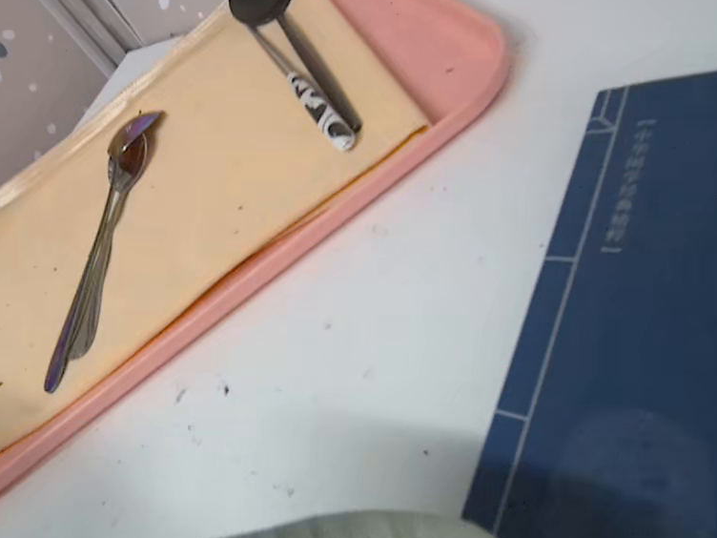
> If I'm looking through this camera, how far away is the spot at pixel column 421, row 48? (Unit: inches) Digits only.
13.6
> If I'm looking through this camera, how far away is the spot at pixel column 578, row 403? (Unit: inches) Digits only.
7.6
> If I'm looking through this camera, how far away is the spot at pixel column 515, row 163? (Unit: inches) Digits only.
10.6
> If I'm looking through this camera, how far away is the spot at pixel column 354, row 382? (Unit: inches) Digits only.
9.5
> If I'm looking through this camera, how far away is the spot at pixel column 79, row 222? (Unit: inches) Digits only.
15.2
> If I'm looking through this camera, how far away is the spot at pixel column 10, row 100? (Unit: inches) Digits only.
22.1
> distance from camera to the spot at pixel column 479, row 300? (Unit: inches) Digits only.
9.3
